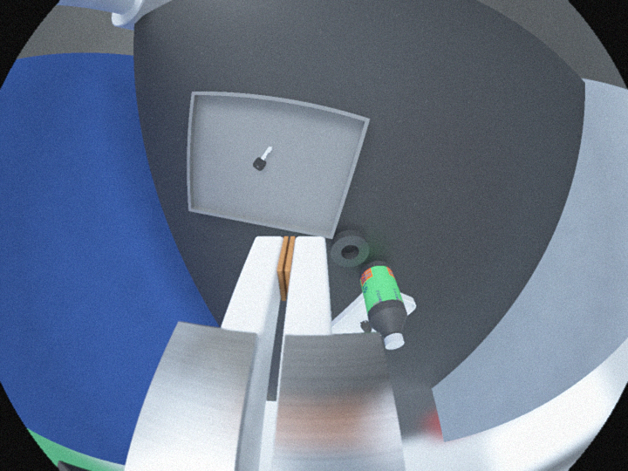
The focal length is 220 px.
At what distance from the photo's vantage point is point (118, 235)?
1.146 ft

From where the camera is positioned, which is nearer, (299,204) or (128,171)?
(299,204)

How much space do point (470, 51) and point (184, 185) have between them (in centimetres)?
53.4

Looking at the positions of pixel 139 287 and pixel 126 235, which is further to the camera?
pixel 139 287

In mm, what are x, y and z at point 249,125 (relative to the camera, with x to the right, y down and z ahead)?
(-92, -158, 271)

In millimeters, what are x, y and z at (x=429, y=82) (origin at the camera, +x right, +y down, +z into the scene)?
(170, -225, 228)

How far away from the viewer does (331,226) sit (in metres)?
0.362

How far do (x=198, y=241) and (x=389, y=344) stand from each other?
390 millimetres

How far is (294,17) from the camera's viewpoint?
0.183 meters

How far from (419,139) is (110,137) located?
623 millimetres

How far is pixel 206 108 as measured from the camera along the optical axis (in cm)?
25.2

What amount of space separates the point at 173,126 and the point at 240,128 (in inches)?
4.82

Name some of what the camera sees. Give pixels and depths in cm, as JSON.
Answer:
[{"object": "tray", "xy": [290, 170], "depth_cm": 31.0}, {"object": "charger", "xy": [365, 326], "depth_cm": 49.4}, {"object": "bottle", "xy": [383, 303], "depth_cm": 32.2}, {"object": "key", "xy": [261, 160], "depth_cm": 29.8}]

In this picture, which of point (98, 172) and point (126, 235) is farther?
point (126, 235)

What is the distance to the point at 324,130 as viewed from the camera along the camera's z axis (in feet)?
0.907

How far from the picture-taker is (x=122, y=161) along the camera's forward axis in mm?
346

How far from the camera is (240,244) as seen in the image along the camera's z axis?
0.389 meters

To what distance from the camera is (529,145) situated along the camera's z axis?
9.91 inches
